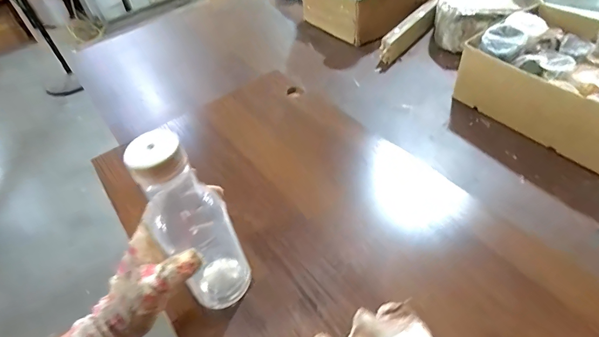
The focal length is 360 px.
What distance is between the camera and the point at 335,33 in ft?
3.068

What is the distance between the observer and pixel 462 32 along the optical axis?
81.8 centimetres

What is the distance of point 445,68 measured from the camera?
2.627 feet

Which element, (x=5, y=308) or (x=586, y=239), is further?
(x=5, y=308)

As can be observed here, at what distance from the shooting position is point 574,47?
0.690m

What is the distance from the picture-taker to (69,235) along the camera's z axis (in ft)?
5.975

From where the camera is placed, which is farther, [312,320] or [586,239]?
[586,239]

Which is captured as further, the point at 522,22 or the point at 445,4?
the point at 445,4

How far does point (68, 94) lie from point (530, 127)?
2616mm

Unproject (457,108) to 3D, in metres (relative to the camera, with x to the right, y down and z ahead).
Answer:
(0.320, -0.122, 0.730)

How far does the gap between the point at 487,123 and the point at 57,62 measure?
258.1 cm

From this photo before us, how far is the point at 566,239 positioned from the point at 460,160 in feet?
0.652

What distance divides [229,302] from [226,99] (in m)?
0.440

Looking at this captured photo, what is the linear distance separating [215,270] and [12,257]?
1.898 meters

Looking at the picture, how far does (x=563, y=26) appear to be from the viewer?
707 mm

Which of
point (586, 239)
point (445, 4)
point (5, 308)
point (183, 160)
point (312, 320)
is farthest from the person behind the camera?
point (5, 308)

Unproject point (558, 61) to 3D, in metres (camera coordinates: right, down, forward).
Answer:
(0.483, -0.199, 0.673)

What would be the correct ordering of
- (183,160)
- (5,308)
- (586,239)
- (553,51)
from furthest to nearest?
(5,308) → (553,51) → (586,239) → (183,160)

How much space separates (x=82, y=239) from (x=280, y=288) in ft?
5.975

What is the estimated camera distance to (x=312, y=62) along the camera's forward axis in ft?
2.963

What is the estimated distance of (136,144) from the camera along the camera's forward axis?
26.2 centimetres

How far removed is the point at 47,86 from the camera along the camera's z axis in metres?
2.333

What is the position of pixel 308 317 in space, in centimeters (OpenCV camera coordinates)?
(1.0, 15.3, 37.2)
